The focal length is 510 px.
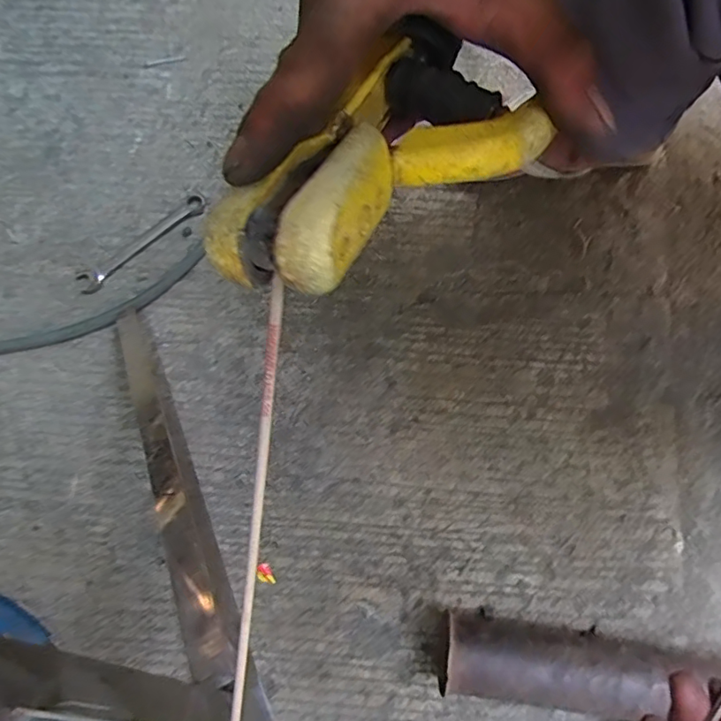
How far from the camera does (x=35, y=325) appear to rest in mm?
582

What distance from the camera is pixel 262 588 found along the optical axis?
519mm

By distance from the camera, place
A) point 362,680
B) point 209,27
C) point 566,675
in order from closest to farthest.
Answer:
point 566,675
point 362,680
point 209,27

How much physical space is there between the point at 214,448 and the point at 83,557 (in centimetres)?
17.3

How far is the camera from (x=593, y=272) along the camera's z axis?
1.884 feet

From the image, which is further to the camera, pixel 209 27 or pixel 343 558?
pixel 209 27

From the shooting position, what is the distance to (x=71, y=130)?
0.629m

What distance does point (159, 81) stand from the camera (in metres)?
0.634

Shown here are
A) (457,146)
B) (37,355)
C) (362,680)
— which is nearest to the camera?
(457,146)

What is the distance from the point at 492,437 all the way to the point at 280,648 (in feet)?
0.995

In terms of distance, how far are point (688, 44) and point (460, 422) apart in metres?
0.378

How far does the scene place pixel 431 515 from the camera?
53.2 centimetres

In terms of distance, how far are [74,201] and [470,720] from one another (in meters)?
0.708

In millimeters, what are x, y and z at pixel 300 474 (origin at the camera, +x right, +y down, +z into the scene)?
(-63, 121, 544)

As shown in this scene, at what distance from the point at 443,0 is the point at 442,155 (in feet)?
0.183

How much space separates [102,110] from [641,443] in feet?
2.431

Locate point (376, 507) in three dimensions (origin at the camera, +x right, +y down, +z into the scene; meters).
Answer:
(0.017, 0.154, 0.536)

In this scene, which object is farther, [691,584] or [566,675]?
[691,584]

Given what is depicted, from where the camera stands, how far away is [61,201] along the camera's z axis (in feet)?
2.012

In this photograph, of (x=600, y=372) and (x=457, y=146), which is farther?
(x=600, y=372)

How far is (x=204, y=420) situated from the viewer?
0.557 metres

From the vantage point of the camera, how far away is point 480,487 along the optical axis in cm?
53.5

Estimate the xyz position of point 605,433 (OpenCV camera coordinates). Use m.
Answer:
(0.259, 0.077, 0.540)
